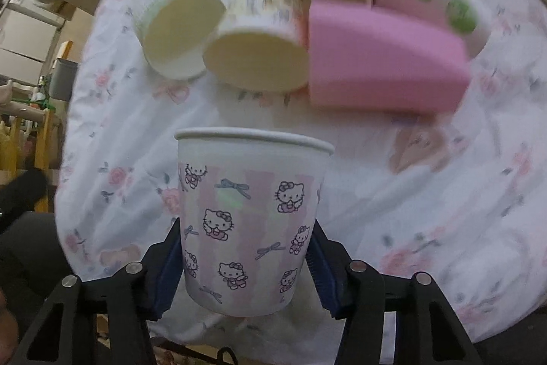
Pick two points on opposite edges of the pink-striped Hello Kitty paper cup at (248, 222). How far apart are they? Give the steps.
Real size ≈ 5.3 cm
Edge pixels: (180, 215), (311, 230)
Size in pixels = √((311 - 180)² + (230 - 215)²) = 132 px
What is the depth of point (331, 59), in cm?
9.8
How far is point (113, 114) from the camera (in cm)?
21.4
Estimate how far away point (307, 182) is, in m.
0.080
